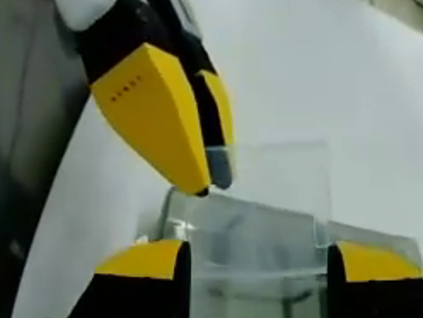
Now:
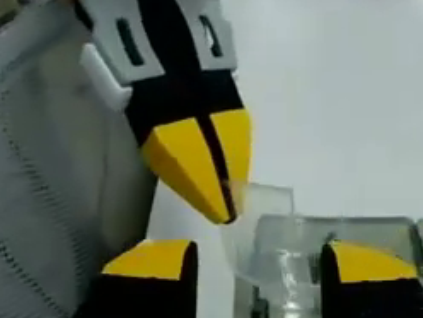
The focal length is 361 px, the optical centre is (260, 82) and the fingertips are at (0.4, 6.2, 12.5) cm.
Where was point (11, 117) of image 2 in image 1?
out of view
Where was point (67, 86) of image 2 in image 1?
[5, 12]
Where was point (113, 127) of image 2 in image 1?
[35, 64]
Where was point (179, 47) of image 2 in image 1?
out of view
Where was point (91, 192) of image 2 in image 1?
[6, 127]
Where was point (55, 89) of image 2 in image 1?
out of view
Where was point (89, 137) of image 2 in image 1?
[11, 70]
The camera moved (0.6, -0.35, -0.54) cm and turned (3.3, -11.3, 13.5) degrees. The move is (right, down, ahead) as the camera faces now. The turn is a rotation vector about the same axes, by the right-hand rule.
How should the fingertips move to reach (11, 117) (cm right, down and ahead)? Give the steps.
In image 1: out of view, so can't triangulate
Depth by eye ≈ 19.7 cm
Right of the camera ≈ -16.5 cm
Down from the camera ≈ 2.3 cm
Offset = (right, down, depth) − fingertips = (-16.5, 2.3, 19.7) − (0.4, 6.2, 12.5) = (-16.9, -3.9, 7.2) cm
Between the fingers? no
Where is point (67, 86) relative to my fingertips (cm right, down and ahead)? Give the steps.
In image 1: (5, 12)
Lens distortion: too large to triangulate
Depth by eye ≈ 25.2 cm
Right of the camera ≈ -15.0 cm
Down from the camera ≈ 0.3 cm
Offset = (right, down, depth) − fingertips = (-15.0, 0.3, 25.2) − (0.4, 6.2, 12.5) = (-15.4, -5.9, 12.7) cm
Between the fingers? no
